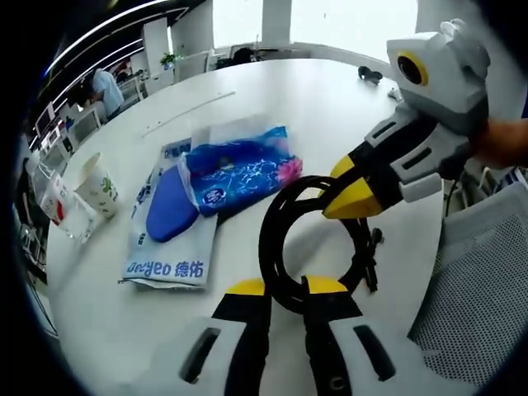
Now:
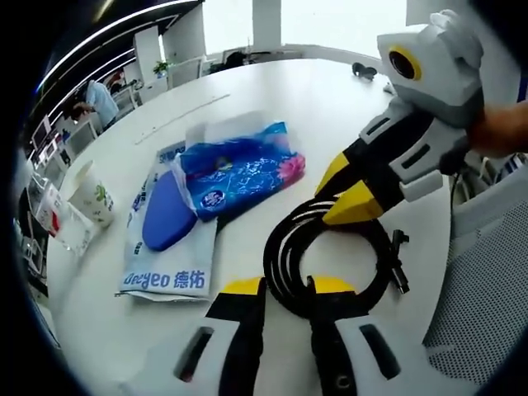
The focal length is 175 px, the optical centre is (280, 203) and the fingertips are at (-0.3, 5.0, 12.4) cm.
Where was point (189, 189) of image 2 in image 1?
[193, 186]
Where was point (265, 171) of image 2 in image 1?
[264, 172]
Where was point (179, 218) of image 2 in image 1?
[182, 212]
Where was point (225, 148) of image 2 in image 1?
[228, 149]
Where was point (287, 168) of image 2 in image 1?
[285, 171]
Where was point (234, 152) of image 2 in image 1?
[236, 153]
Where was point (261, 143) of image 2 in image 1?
[262, 146]
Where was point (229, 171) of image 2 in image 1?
[231, 171]
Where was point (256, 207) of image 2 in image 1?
[255, 205]
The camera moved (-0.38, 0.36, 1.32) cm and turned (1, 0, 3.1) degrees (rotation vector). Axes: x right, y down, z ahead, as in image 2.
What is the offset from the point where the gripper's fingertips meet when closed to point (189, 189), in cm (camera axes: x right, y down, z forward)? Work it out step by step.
Match in image 1: (193, 186)
Lens distortion: small
Without the rotation = (193, 186) rotated by (-1, 0, -3.1) degrees = (192, 194)
Disparity in y = 194 - 189 = 5 px, too small to triangulate
Depth ≈ 15.5 cm
Right of the camera ≈ -9.0 cm
Down from the camera ≈ -1.4 cm
Offset = (right, down, depth) - fingertips = (-9.0, -1.4, 15.5) - (-0.3, 5.0, 12.4) = (-8.7, -6.4, 3.1) cm
Between the fingers? no
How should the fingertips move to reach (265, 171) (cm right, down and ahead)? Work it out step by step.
Match in image 1: (264, 172)
Lens distortion: small
Without the rotation = (264, 172) rotated by (-1, 0, -3.1) degrees = (262, 176)
Disparity in y = 176 - 171 = 5 px, too small to triangulate
Depth ≈ 18.7 cm
Right of the camera = (x - centre x) * depth / focal length = (265 - 280) * 18.7 / 175 = -1.6 cm
Down from the camera = (y - centre y) * depth / focal length = (171 - 203) * 18.7 / 175 = -3.4 cm
Offset = (right, down, depth) - fingertips = (-1.6, -3.4, 18.7) - (-0.3, 5.0, 12.4) = (-1.3, -8.4, 6.3) cm
Between the fingers? no
